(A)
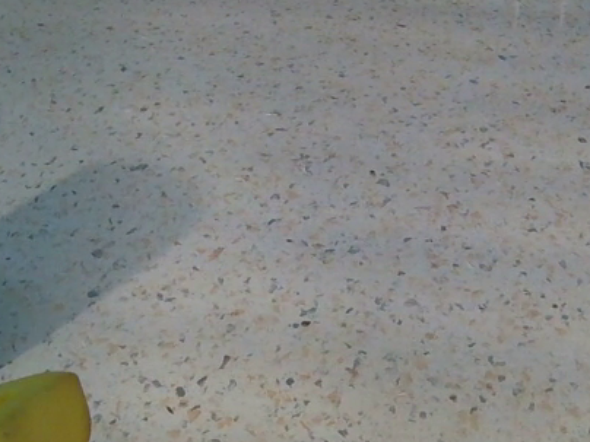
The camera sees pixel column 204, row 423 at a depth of 17 centimeters.
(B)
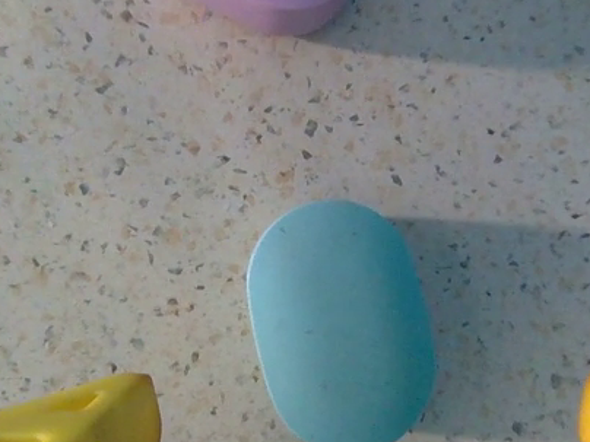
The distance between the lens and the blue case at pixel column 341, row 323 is 13 centimeters.
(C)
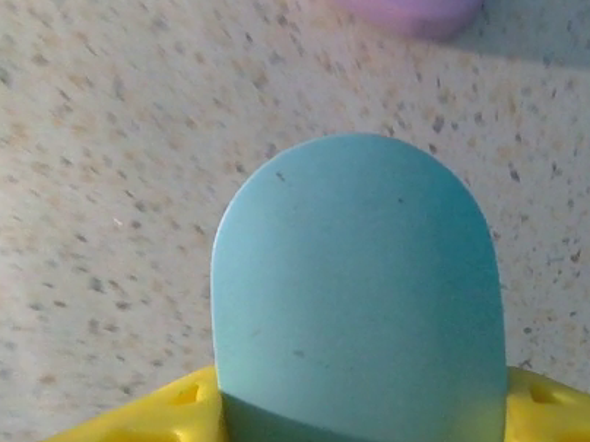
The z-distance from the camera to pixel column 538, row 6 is 17 centimeters.
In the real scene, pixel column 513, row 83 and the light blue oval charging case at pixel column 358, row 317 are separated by 12 centimeters, point to point.
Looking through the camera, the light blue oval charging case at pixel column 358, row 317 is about 8 centimeters away.
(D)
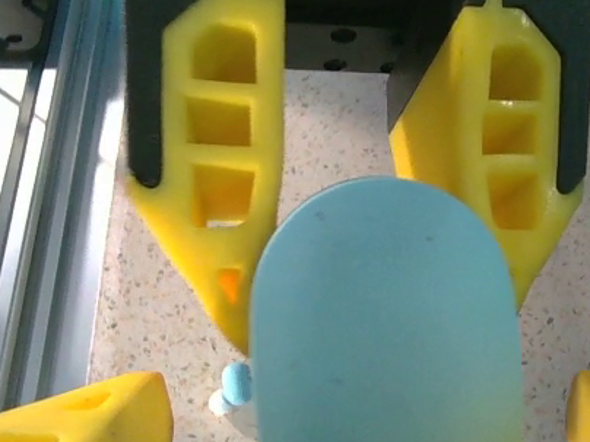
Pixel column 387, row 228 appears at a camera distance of 8 centimeters.
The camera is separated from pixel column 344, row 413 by 8 centimeters.
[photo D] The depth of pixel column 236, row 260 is 10 centimeters.
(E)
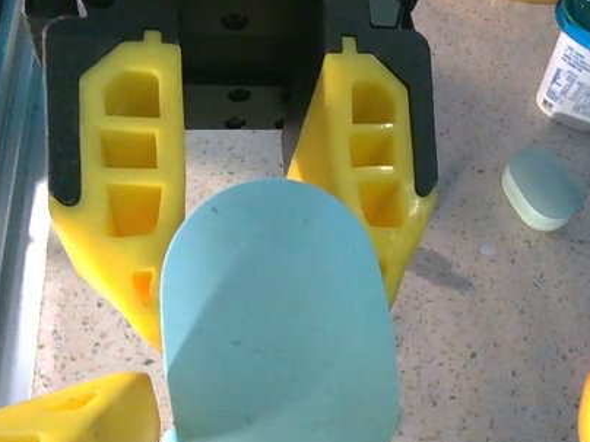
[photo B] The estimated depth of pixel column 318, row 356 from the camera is 13 centimeters.
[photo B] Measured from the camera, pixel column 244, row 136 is 16 centimeters away.
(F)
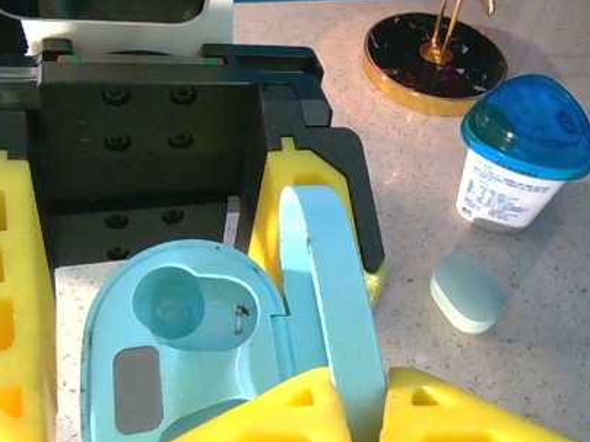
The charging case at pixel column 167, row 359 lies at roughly 12 centimeters from the camera.
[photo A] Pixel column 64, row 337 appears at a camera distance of 20 centimeters.
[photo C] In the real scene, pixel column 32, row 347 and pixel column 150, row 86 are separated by 8 centimeters, point to point.
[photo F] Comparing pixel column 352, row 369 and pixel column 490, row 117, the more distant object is pixel column 490, row 117.
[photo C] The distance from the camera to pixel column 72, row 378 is 18 centimeters.
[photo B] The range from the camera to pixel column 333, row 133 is 16 centimeters.
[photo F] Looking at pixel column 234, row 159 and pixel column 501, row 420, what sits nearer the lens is pixel column 501, row 420.
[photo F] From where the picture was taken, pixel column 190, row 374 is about 11 centimeters away.
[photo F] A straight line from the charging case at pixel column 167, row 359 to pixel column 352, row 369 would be 5 centimeters long.
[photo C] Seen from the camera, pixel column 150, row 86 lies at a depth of 18 centimeters.
